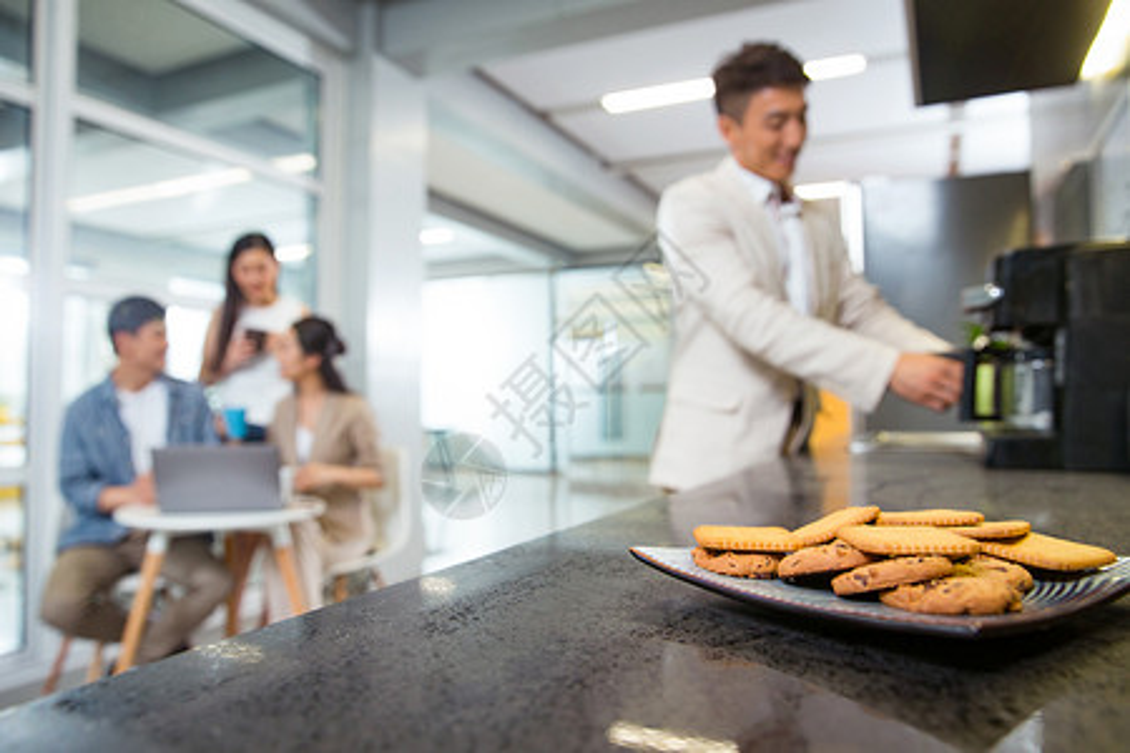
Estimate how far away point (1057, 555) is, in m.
0.425
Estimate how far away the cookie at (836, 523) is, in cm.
43.3
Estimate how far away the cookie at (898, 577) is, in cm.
35.7
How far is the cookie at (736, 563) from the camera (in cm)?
42.7
